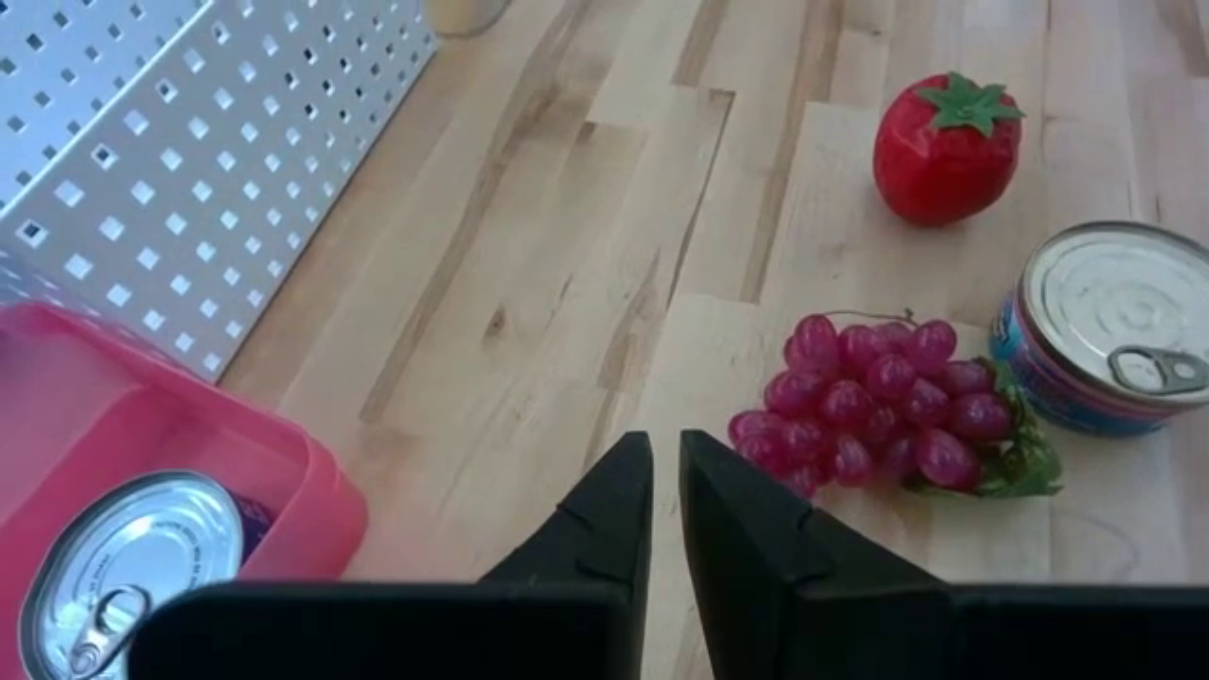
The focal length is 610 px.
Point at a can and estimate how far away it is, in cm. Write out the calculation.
Location: (1102, 322)
Edge pixels: (1099, 221), (1099, 435)
Apparent span = 435 − 221 = 214 px
True span ≈ 9.2 cm
Depth = focal length × true span / apparent span = 610 × 9.2 / 214 = 26.2 cm
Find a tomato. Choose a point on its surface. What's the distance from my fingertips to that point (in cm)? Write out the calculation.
Where the fingertips would meet: pixel (666, 452), depth ≈ 11.0 cm
Tomato: pixel (947, 148), depth ≈ 27.6 cm
Forward = object depth − fingertip depth = 27.6 − 11.0 = 16.6 cm
Right of the fingertips ≈ 14.3 cm
Down from the fingertips ≈ -10.9 cm
Total distance = √(forward² + right² + down²) = √(16.6² + 14.3² + (-10.9)²) = 24.5 cm
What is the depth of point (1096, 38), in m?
0.379
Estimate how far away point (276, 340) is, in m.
0.326
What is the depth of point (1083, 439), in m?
0.258
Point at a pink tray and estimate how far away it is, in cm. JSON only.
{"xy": [110, 416], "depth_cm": 31.1}
